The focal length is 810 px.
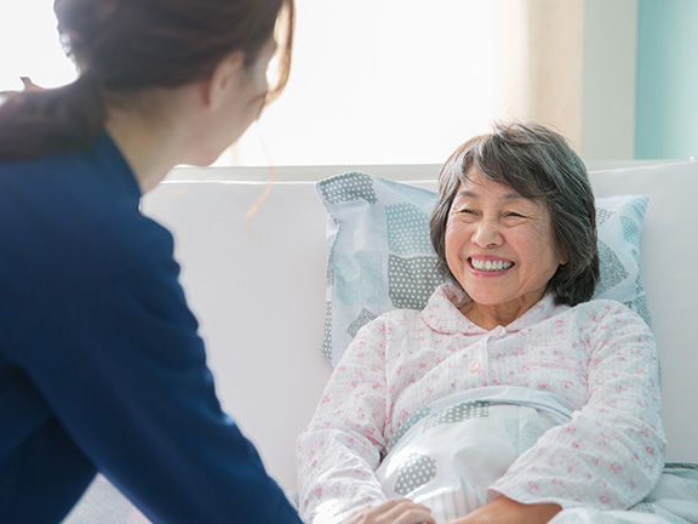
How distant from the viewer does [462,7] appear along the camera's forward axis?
266 cm

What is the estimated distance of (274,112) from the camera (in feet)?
8.72

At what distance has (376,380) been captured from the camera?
125 centimetres

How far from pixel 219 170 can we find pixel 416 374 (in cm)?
80

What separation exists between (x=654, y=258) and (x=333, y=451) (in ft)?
2.39

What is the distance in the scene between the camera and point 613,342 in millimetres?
1180

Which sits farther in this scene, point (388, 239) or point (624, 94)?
point (624, 94)

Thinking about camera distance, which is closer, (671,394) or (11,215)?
(11,215)

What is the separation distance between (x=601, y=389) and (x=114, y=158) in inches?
29.7

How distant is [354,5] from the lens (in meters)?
2.64

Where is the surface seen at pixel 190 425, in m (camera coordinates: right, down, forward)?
(-0.12, 0.13, 0.62)

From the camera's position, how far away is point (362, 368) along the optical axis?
49.3 inches

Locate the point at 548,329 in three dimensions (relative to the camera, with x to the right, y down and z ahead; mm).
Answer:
(299, 101, 1228)

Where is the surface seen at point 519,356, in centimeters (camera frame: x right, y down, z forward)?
(25, 14, 121)

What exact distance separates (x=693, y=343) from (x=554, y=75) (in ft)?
4.59

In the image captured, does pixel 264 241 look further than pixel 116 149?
Yes

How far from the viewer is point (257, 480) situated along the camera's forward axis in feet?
2.23

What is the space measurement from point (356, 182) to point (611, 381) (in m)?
0.63

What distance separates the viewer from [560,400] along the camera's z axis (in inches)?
44.6

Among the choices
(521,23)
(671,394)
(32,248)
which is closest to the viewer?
(32,248)

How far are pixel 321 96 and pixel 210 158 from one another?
1.99 m

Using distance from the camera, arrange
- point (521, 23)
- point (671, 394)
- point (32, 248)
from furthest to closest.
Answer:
point (521, 23) → point (671, 394) → point (32, 248)

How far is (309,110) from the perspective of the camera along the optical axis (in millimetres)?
2673
